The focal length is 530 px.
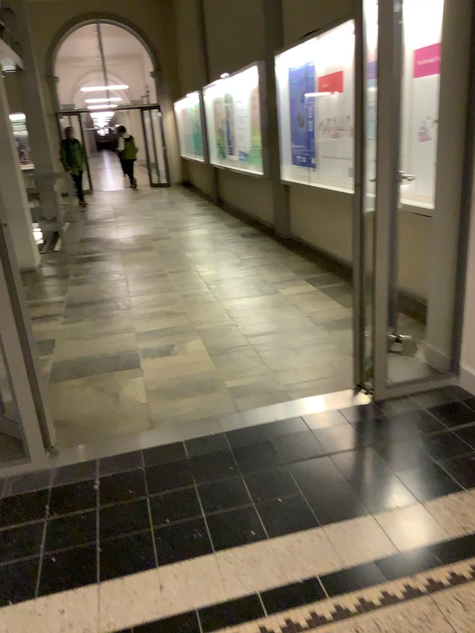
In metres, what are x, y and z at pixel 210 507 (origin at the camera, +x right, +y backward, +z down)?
(-0.10, -2.08, 0.78)

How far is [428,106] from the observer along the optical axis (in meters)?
3.71

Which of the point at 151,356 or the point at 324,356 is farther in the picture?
the point at 151,356

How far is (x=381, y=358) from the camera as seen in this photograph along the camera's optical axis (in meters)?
2.78

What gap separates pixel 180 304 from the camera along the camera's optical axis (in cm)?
455

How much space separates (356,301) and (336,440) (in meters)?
0.73

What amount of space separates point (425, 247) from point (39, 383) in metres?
2.36

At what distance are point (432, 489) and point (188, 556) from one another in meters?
0.99

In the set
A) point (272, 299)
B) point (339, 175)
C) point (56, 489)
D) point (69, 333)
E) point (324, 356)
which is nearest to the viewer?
point (56, 489)

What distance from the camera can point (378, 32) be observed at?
11.3ft

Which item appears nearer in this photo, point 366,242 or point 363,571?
point 363,571

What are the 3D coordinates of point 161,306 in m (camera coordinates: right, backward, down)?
(-0.65, -4.52, -0.03)

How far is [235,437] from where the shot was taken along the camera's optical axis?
2.52m

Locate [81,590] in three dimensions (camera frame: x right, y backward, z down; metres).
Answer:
(-0.51, -1.73, 0.93)

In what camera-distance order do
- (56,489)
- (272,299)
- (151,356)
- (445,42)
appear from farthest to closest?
(272,299) → (151,356) → (445,42) → (56,489)

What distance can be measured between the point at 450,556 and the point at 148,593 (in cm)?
101

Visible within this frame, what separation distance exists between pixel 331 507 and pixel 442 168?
1.77m

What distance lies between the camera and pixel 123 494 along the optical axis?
2191 millimetres

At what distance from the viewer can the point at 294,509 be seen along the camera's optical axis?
6.63 ft

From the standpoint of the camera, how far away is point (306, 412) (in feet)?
8.79

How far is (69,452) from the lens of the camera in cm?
251

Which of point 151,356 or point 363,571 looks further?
point 151,356

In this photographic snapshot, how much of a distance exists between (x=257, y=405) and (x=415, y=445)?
825 millimetres
